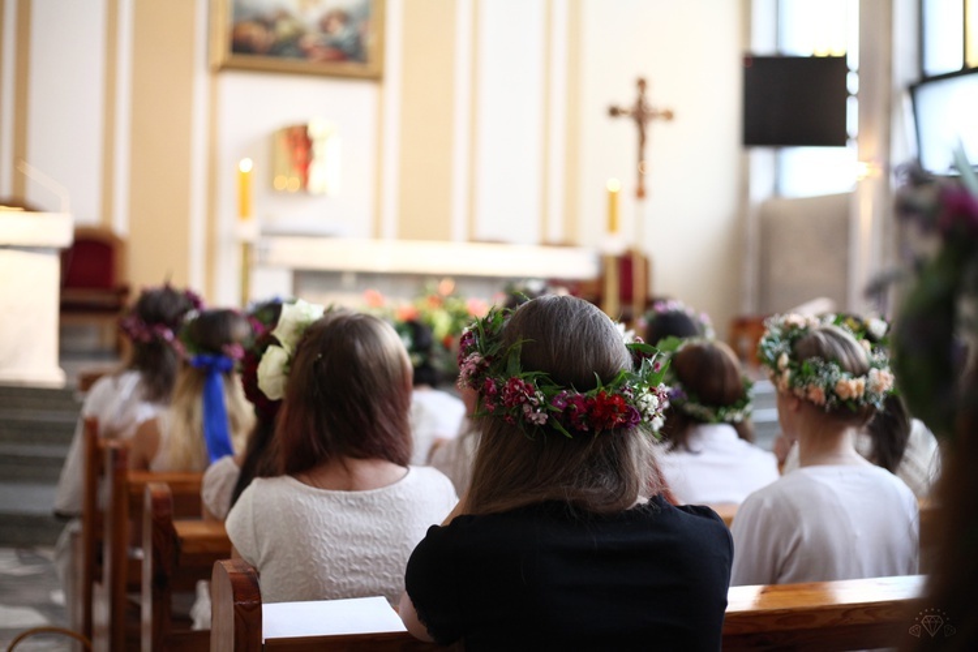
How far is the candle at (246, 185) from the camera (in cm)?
737.5
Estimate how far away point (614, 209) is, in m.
7.488
